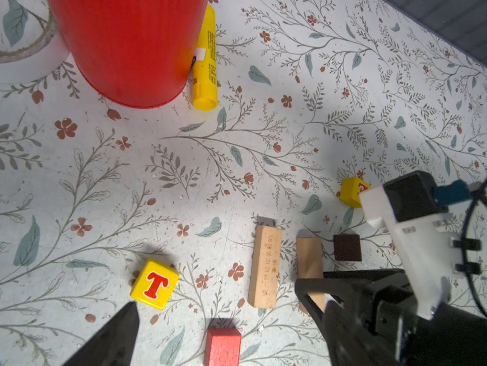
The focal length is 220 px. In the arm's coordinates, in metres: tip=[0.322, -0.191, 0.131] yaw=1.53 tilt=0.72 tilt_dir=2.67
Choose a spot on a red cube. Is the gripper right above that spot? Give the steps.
Red cube: at (223, 346)
Going straight down, the gripper lands at: (184, 271)
Offset right in the image ≈ 0.035 m
Offset up in the image ≈ -0.061 m
Image right, in the arm's axes = (cos(yaw), sin(yaw)) = (cos(1.53), sin(1.53)) = (0.041, 0.999)
Image up, in the arm's axes = (-sin(yaw), cos(yaw)) = (-0.999, 0.041)
Move = offset right × image right + offset up × image up = 0.035 × (0.041, 0.999) + (-0.061) × (-0.999, 0.041) = (0.062, 0.032) m
Target = tip + move = (0.322, -0.191) + (0.062, 0.032) = (0.384, -0.159) m
Length of the move = √(0.062² + 0.032²) = 0.070 m
Lined up (within 0.02 m)? 0.070 ≥ 0.02, so no
